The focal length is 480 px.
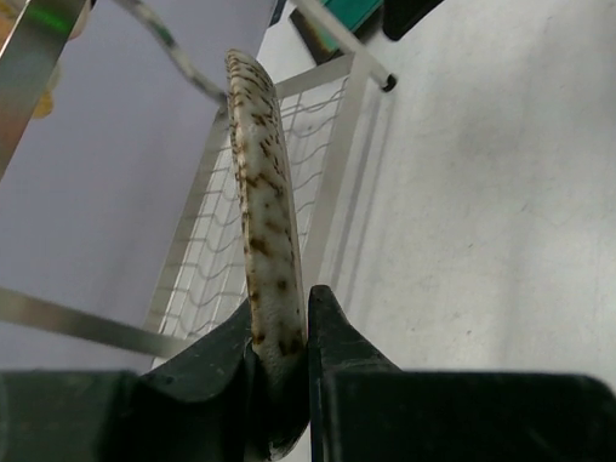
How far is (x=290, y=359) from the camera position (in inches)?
3.65

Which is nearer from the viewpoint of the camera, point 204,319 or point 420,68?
point 420,68

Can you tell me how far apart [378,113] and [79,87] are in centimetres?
45.7

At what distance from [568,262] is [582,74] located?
0.180 metres

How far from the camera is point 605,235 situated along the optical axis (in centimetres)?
36.1

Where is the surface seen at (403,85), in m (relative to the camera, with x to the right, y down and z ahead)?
(0.117, -0.179, 0.588)

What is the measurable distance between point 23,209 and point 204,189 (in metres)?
0.248

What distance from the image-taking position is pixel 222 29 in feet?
2.949

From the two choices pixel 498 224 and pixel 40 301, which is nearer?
pixel 40 301

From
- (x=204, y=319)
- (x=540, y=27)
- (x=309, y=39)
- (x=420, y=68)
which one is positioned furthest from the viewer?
(x=309, y=39)

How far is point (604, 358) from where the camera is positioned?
33.0 cm

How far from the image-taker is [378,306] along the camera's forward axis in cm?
48.4

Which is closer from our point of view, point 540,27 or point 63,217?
point 540,27

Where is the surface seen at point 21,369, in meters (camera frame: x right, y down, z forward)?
(-0.393, 0.190, 0.646)

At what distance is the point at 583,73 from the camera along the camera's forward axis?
42.7 centimetres

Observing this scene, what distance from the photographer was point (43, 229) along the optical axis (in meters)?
0.676

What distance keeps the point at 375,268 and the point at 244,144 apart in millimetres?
417

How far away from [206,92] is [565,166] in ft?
1.674

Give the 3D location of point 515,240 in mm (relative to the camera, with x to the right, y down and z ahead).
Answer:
(181, 9, 410)

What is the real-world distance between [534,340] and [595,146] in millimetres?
171

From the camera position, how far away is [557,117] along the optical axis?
428mm

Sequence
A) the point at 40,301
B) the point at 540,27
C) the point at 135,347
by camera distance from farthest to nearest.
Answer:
the point at 540,27 → the point at 135,347 → the point at 40,301

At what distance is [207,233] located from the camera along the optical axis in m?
0.744
